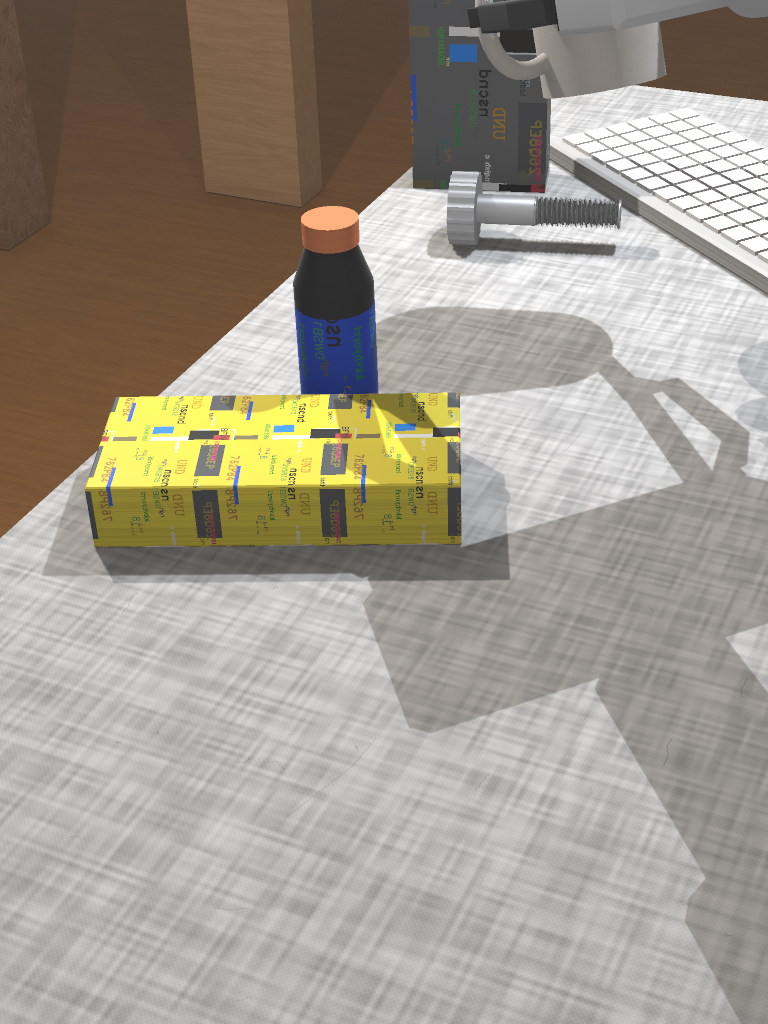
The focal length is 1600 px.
How far should the jaws open to grab the bottle?
[a] 3 cm
[b] 12 cm
[c] 7 cm
[d] 4 cm
d
So which is further, the bolt or the box seen at [278, 471]?
[a] the box
[b] the bolt
b
Give an estimate of the overall length of the box seen at [278, 471].
[a] 28 cm
[b] 18 cm
b
Next, the distance between the bolt seen at [515, 210] and the box seen at [278, 471].
[a] 16 cm
[b] 35 cm
b
What distance is the bottle from the camera at?
[a] 83 cm
[b] 162 cm
a
Please, the length of the bottle?
[a] 3 cm
[b] 5 cm
[c] 10 cm
c
